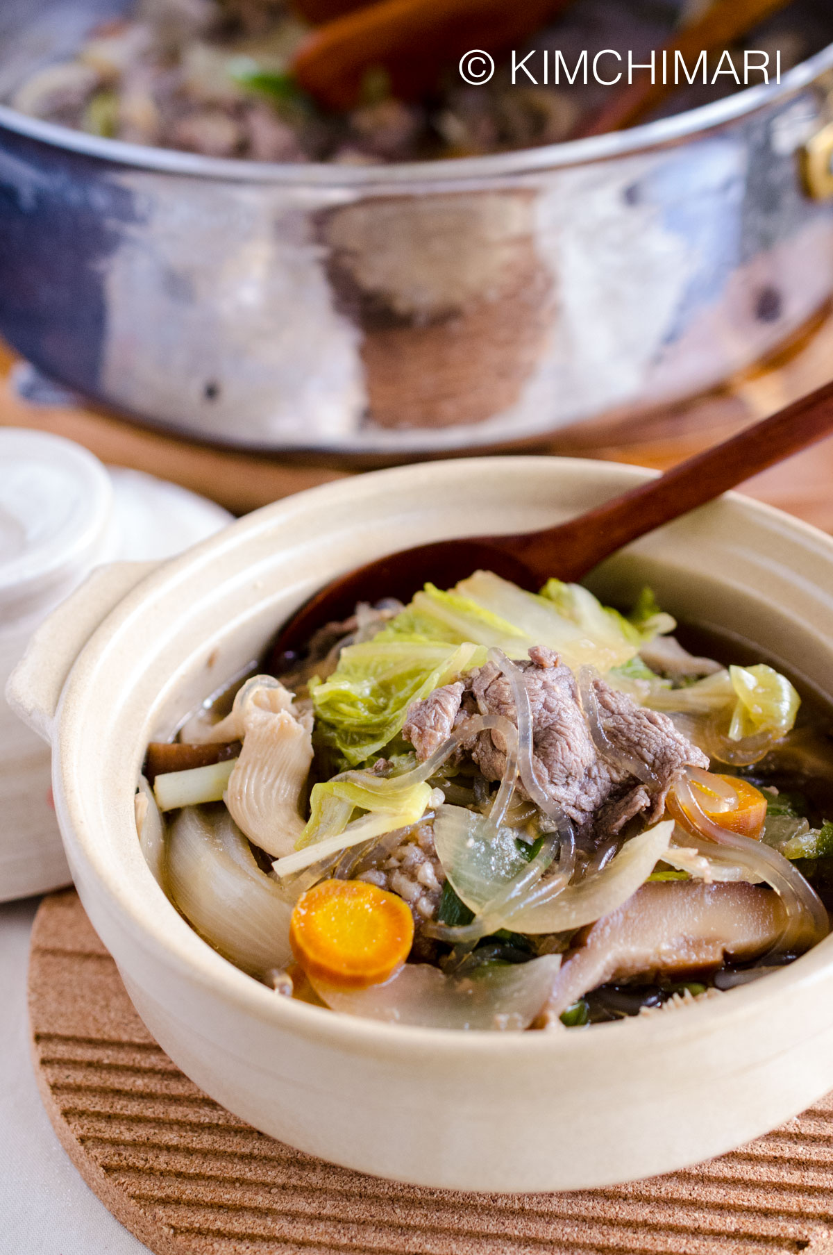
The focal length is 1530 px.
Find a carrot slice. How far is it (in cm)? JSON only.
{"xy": [350, 933], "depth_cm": 29.7}
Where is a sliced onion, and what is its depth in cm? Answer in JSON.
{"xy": [455, 995], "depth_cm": 29.2}
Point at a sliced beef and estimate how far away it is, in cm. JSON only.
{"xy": [567, 742], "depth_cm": 32.4}
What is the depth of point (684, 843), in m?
0.316
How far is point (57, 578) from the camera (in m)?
0.385
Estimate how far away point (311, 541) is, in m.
0.378
